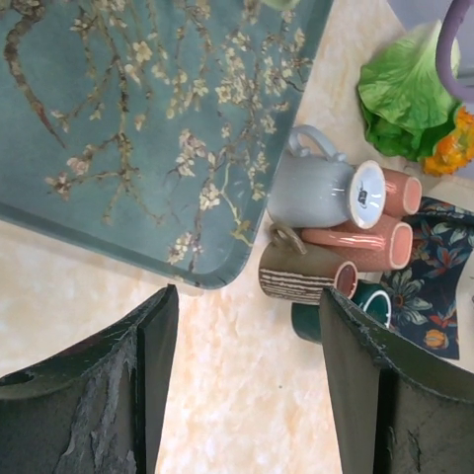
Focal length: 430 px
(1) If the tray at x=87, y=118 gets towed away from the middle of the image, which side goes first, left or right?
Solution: left
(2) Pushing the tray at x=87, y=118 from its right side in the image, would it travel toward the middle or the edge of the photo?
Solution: the edge
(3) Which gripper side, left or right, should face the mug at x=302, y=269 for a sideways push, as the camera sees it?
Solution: right
